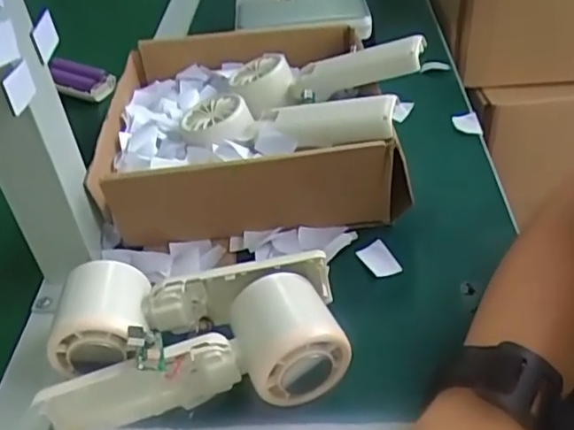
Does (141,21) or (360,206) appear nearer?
(360,206)

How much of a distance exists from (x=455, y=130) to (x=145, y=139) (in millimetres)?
264

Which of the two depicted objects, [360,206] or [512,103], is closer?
[360,206]

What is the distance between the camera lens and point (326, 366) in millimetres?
331

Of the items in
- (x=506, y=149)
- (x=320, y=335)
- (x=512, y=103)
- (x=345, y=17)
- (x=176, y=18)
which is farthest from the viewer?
(x=176, y=18)

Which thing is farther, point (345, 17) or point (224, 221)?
point (345, 17)

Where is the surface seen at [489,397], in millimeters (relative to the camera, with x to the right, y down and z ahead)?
(89, 80, 268)

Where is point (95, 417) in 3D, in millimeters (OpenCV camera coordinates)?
(-108, 114, 343)

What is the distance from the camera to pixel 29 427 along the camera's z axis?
0.34 meters

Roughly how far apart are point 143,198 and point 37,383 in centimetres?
13.1

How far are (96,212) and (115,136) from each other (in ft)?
0.23

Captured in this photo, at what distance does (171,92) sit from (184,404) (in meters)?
0.28

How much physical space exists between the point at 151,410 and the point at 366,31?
0.43m

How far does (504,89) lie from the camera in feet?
2.37

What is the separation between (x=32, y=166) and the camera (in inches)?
14.69

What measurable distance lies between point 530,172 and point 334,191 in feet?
1.66

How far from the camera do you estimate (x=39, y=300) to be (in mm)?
420

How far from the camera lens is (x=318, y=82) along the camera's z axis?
48.7 cm

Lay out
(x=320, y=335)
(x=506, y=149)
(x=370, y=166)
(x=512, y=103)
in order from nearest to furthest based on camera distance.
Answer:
(x=320, y=335), (x=370, y=166), (x=512, y=103), (x=506, y=149)

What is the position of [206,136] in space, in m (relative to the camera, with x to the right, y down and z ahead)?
(-0.058, -0.057, 0.442)

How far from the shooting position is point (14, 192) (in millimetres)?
386

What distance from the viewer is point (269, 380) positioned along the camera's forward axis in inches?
12.89

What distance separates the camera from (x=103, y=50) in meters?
0.91
